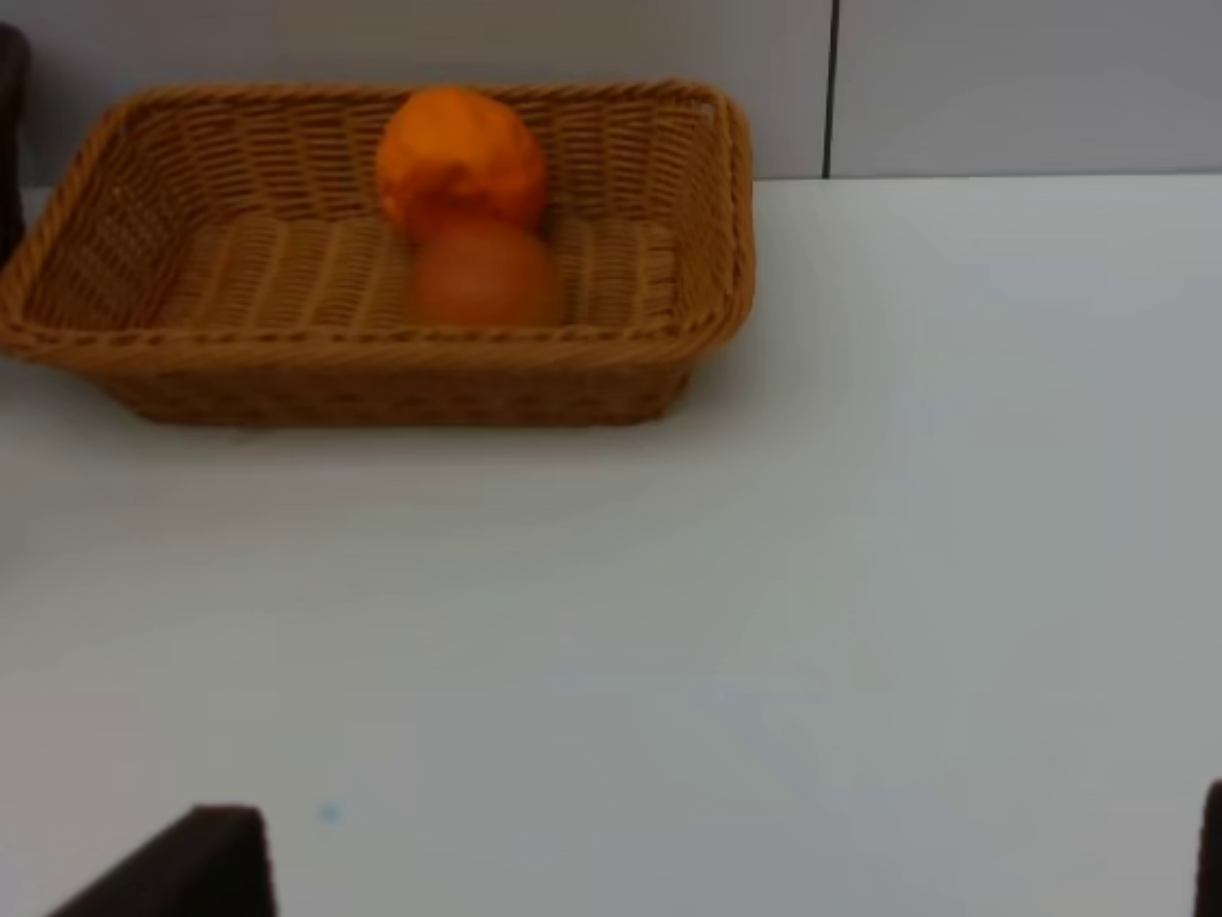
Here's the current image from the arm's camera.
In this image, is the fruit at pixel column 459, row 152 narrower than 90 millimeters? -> yes
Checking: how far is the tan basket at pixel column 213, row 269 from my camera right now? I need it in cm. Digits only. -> 62.4
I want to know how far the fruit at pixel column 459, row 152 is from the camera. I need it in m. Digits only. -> 0.560
